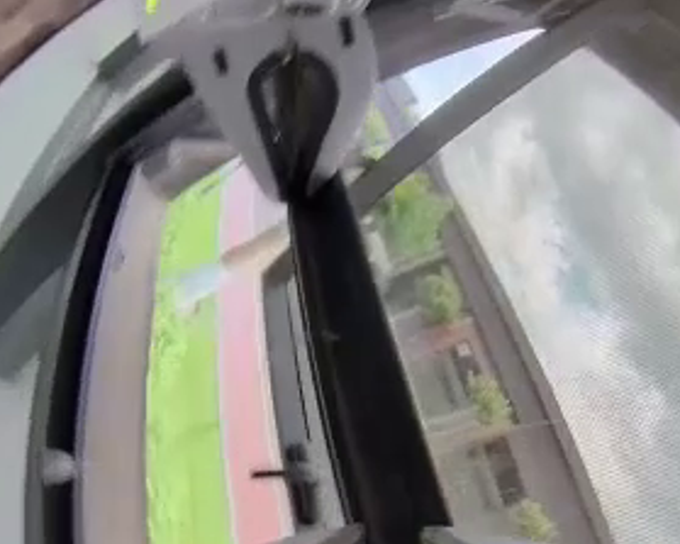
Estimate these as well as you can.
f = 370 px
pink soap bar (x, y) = Pink soap bar not found.
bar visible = True.
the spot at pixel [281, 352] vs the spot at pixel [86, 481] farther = spot at pixel [281, 352]
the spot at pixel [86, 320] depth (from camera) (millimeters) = 355
